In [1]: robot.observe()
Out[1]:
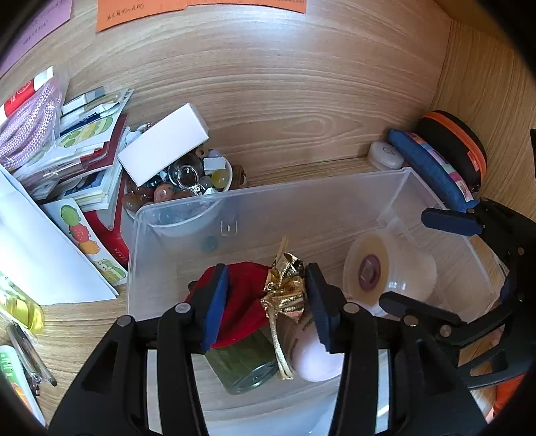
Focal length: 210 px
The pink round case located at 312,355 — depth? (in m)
0.088 m
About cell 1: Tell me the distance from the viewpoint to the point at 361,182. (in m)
0.165 m
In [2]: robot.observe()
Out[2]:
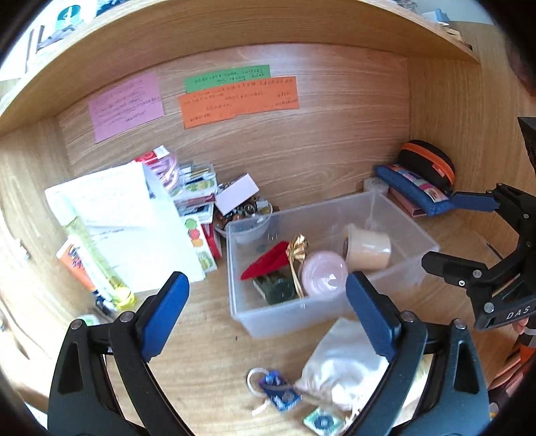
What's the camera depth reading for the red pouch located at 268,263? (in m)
0.248 m
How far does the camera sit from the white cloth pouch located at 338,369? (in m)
0.129 m
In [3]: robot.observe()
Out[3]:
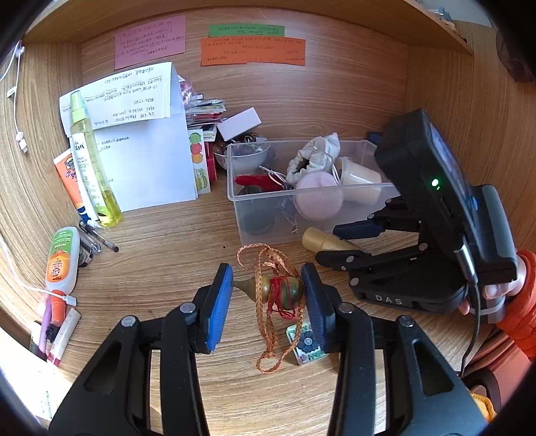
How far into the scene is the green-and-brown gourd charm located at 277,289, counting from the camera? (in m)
0.100 m
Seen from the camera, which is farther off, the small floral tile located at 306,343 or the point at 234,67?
the point at 234,67
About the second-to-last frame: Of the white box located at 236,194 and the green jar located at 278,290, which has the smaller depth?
the green jar
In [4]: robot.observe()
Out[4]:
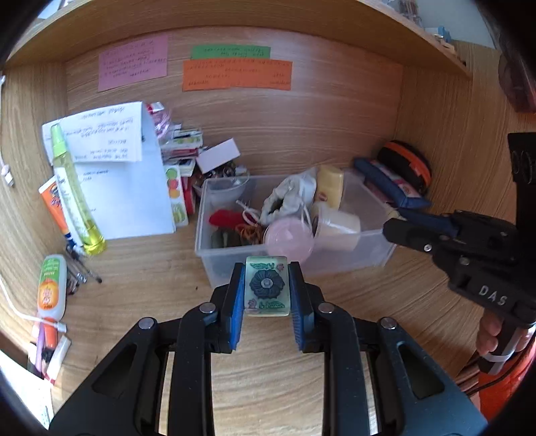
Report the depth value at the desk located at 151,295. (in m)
0.215 m
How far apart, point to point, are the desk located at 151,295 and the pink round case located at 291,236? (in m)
0.192 m
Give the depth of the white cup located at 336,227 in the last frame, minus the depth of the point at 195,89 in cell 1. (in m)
0.089 m
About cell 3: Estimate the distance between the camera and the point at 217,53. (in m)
0.285 m
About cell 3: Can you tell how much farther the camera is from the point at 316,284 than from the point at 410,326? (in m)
0.035 m
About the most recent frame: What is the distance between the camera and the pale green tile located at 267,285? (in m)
0.114 m
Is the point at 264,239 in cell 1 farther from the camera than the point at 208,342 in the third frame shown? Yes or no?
yes
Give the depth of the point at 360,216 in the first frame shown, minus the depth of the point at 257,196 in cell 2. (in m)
-0.162 m
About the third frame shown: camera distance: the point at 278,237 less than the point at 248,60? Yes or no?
yes
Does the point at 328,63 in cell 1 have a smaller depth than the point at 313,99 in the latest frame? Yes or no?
yes
